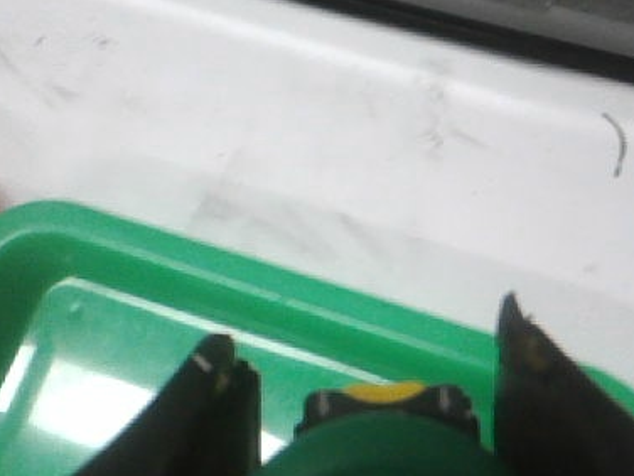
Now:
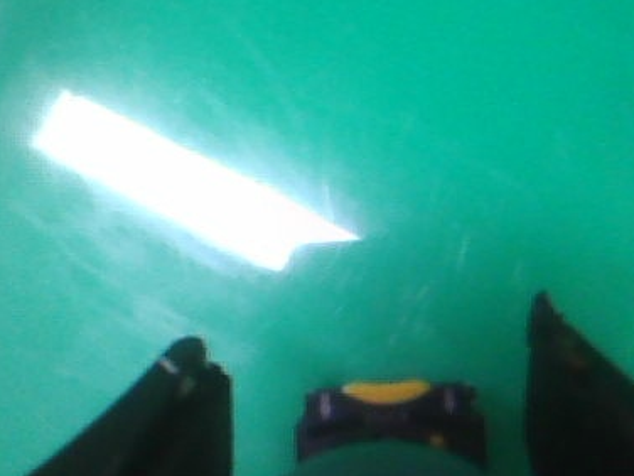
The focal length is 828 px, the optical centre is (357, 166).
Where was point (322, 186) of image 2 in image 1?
out of view
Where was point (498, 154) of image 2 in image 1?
out of view
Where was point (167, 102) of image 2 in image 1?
out of view
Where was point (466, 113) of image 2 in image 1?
out of view
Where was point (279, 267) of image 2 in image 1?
out of view
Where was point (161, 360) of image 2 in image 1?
on the gripper
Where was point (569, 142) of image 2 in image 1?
out of view
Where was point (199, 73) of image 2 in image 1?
out of view
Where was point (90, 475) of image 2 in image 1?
on the gripper
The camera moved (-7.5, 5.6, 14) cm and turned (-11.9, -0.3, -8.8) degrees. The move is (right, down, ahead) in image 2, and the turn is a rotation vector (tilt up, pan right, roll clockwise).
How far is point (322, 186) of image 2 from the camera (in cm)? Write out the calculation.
Match in image 1: out of view, so can't triangulate
Depth ≈ 17.2 cm
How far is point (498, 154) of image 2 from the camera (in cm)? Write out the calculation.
Match in image 1: out of view, so can't triangulate
Depth ≈ 17.2 cm
